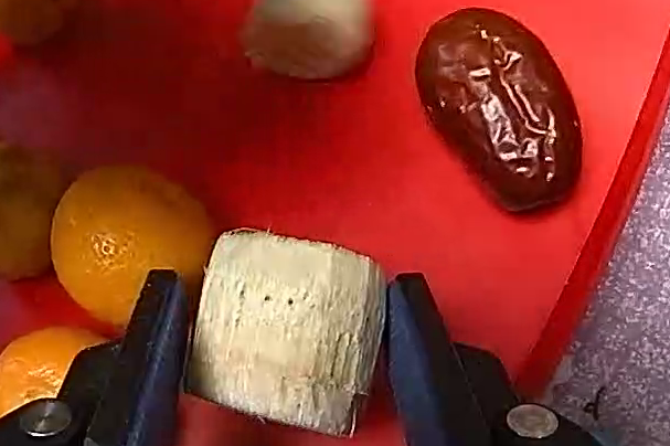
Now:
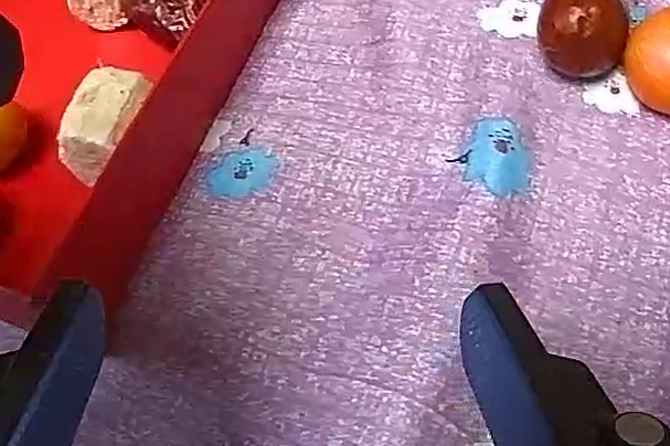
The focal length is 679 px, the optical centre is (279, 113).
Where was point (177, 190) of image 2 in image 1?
out of view
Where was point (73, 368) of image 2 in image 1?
on the gripper
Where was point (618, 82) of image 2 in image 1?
out of view
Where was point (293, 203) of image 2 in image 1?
out of view
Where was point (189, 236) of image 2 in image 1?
out of view
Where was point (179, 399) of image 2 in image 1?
out of view
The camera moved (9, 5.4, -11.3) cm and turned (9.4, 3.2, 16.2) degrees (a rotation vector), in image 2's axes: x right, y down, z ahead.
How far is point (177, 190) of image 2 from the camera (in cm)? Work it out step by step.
Same point in image 1: out of view, so can't triangulate
Depth ≈ 22.5 cm
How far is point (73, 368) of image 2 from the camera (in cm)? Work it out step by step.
Same point in image 1: it moves with the camera, so can't triangulate
Depth ≈ 9.6 cm
